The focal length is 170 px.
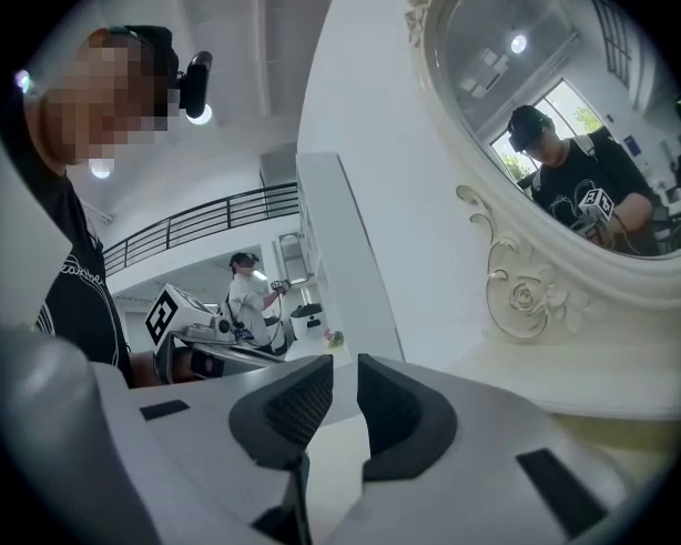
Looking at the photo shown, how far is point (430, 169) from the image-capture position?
0.344 meters

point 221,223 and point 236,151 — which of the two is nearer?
point 221,223

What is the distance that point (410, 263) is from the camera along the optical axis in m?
0.544

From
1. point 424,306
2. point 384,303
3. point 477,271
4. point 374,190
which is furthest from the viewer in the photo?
point 384,303

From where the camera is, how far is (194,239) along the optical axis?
259.8 cm

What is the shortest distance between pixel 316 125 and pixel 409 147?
1292mm

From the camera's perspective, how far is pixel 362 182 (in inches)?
28.66

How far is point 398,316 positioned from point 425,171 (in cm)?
57.3

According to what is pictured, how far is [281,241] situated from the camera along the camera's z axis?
171.0cm

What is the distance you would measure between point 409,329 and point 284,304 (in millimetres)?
2255

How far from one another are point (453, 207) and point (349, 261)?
0.505 metres

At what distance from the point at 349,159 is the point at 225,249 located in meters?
2.822

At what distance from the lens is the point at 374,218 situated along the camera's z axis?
0.709 m

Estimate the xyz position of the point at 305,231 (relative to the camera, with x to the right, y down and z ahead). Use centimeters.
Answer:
(-31.0, -36.4, 144.5)

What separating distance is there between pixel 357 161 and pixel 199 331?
0.850 m

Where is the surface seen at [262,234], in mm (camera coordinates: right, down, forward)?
(-1399, -674, 2806)

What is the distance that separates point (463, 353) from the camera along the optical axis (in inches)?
14.62

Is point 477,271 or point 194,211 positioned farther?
point 194,211

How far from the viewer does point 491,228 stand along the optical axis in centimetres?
22.5

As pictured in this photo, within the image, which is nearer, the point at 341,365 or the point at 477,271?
the point at 477,271

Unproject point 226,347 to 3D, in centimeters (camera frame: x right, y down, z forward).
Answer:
(-14.1, 9.3, 17.4)

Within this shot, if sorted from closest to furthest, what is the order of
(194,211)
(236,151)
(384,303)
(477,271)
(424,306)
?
1. (477,271)
2. (424,306)
3. (384,303)
4. (194,211)
5. (236,151)

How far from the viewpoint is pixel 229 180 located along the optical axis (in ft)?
10.643
